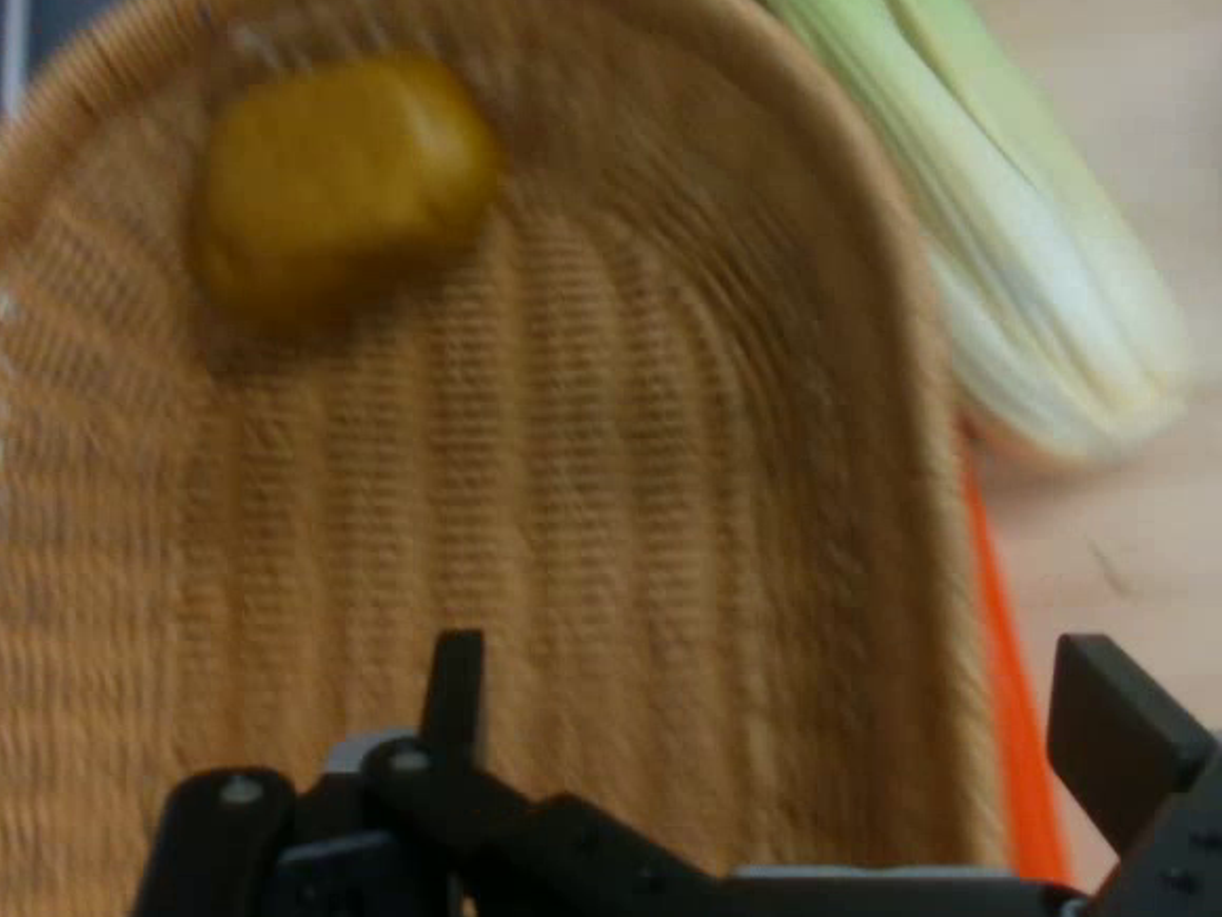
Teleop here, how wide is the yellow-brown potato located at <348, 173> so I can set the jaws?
6.2 centimetres
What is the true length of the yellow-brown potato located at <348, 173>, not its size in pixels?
8.9 centimetres
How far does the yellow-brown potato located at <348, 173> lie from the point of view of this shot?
34.0 centimetres
